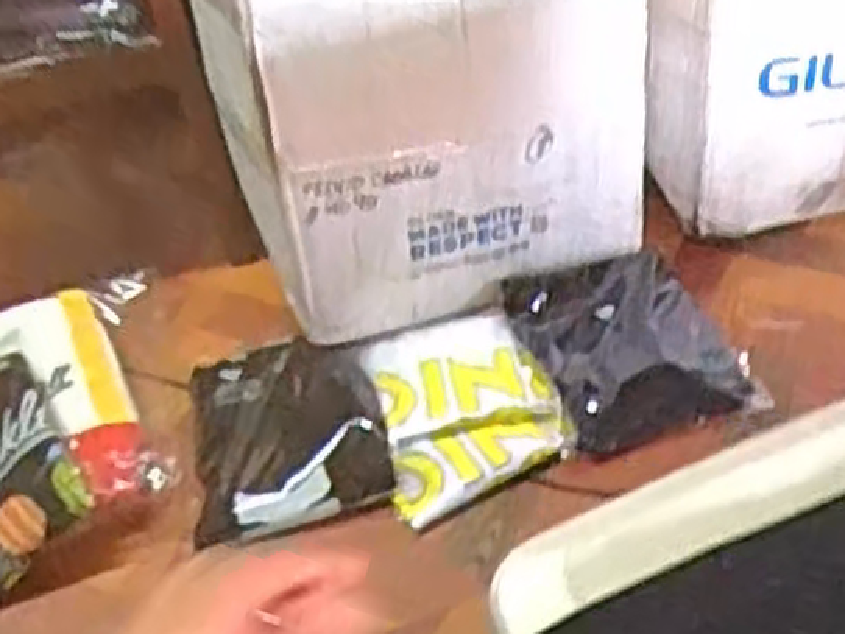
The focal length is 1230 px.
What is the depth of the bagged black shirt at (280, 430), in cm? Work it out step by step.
Endpoints: (292, 339), (292, 531)
Actual span ≈ 21.3 cm
Span in pixels = 531 - 339 = 192 px
Depth = focal length × actual span / span in pixels = 1230 × 21.3 / 192 = 136.5 cm
